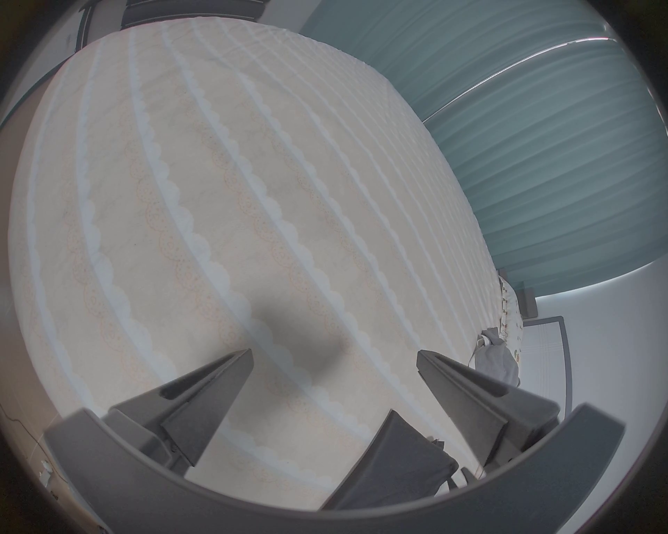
Give the depth of point [484, 343] relative to the camera. Tell me briefly.
Answer: Its depth is about 0.430 metres.
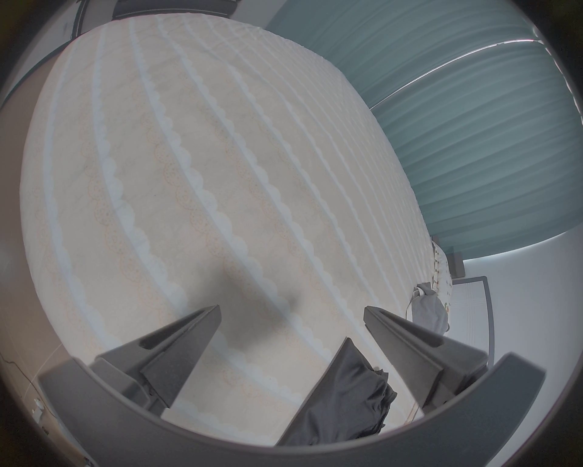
Give the depth of point [406, 231] relative to the camera. Tell me briefly.
Answer: Its depth is about 0.546 metres.
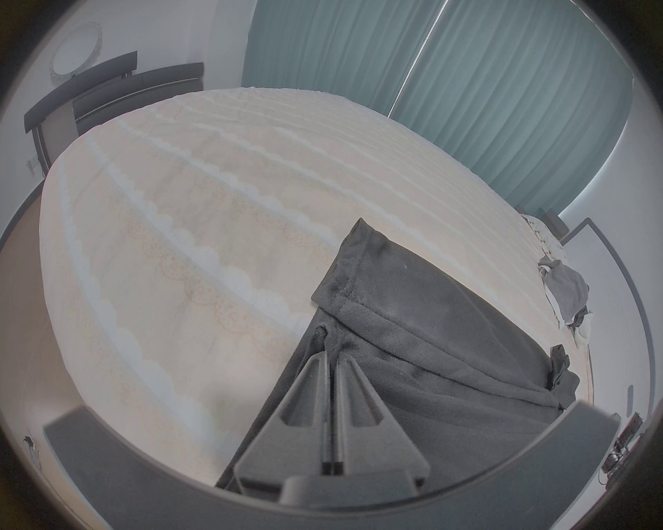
Give the depth of point [415, 110] relative to the camera. Tell me briefly.
Answer: Its depth is about 1.020 metres.
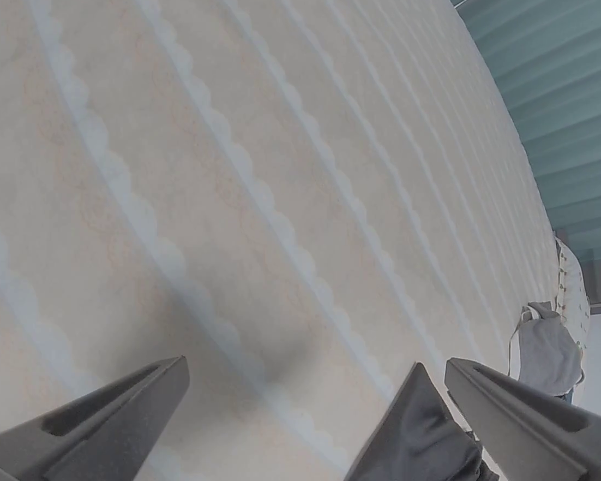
Give the depth of point [463, 36] relative to the camera. Tell me briefly.
Answer: Its depth is about 0.729 metres.
